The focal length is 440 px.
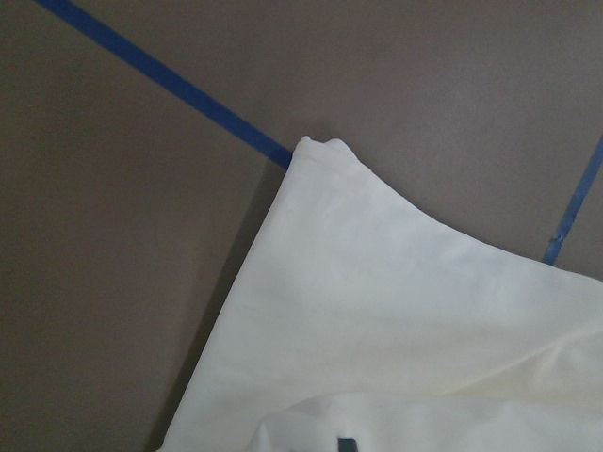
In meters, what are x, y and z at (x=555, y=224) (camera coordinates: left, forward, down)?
(-0.172, 0.297, -0.003)

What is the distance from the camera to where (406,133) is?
0.269 m

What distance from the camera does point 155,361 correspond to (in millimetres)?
237

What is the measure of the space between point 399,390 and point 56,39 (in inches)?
10.66

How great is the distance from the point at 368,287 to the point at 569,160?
171 mm

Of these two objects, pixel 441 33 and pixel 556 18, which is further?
pixel 556 18

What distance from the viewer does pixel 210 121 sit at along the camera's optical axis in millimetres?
241

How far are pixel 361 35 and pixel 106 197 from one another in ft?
0.565

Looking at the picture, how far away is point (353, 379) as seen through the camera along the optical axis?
0.260 m

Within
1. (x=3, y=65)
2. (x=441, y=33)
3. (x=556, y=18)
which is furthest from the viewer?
(x=556, y=18)

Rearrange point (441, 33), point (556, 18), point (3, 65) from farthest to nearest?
point (556, 18), point (441, 33), point (3, 65)

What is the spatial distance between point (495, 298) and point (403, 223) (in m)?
0.080

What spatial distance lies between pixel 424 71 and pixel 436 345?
0.559 feet

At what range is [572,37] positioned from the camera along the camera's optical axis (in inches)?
11.76

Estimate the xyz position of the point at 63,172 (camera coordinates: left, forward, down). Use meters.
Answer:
(0.122, 0.224, -0.029)

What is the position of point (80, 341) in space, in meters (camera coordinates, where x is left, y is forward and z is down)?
(0.115, 0.228, 0.059)

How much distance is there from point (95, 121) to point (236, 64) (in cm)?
8.1

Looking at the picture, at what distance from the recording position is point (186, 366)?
0.788ft

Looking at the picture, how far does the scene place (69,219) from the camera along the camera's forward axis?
0.225 meters

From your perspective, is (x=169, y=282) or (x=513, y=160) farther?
(x=513, y=160)

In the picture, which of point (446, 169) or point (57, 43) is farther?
point (446, 169)

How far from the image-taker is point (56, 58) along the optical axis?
0.727 ft

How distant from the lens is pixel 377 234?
0.847 ft
